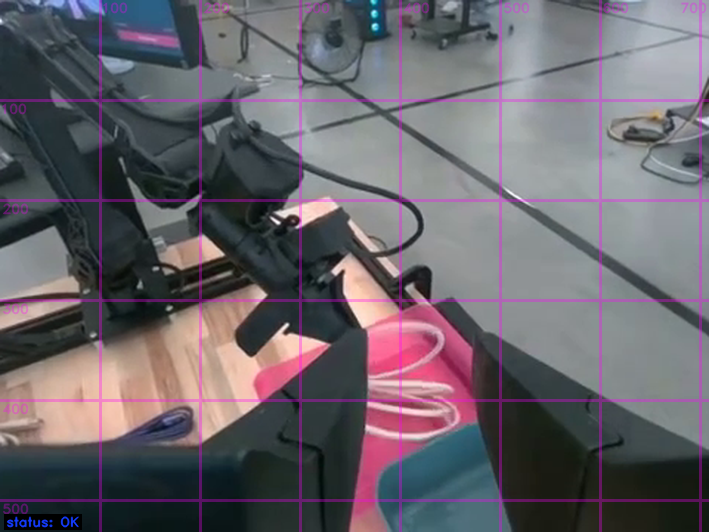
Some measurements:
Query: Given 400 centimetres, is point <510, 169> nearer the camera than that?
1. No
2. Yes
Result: 2
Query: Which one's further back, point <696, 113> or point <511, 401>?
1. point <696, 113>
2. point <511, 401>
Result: 1
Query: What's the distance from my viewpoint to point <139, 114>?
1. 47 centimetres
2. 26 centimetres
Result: 1
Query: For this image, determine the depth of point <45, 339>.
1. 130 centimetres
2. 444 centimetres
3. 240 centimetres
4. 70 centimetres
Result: 4
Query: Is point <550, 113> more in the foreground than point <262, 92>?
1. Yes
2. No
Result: 1
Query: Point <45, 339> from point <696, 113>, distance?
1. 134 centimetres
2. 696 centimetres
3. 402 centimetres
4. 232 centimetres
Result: 3
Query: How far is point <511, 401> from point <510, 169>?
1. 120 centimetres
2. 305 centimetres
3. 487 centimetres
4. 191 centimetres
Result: 2
